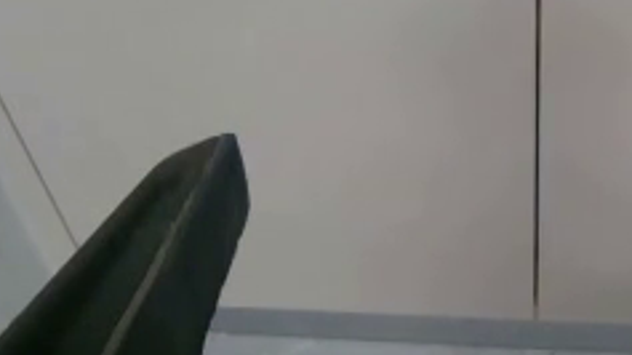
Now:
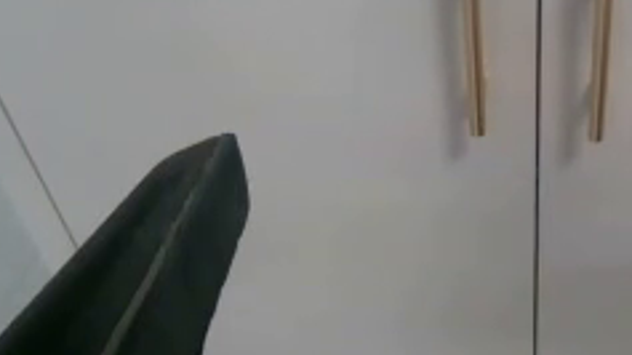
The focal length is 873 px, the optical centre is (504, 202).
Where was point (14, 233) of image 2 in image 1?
out of view
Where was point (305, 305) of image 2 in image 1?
[256, 120]
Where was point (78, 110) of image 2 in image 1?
out of view
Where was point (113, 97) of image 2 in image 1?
out of view
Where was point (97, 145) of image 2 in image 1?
out of view
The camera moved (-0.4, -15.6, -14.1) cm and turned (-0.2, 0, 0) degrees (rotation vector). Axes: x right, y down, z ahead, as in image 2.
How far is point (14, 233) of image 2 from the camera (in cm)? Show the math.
In image 1: out of view, so can't triangulate
Estimated depth ≈ 71.8 cm
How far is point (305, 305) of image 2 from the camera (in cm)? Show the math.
In image 1: (256, 120)
Lens distortion: small
With the camera's turn undone = (256, 120) rotated by (0.2, 0, 0) degrees = (256, 117)
Parallax in y = 117 - 305 = -188 px
Pixels from centre = 117 - 202 = -85 px
Depth = (focal length · move down - pixels from centre · move ahead) / parallax = (873 · (-15.6) - (-85) · (-14.1)) / (-188) = (-13618.8 - 1198.5) / (-188) = -14817.3 / (-188) = 78.8 cm
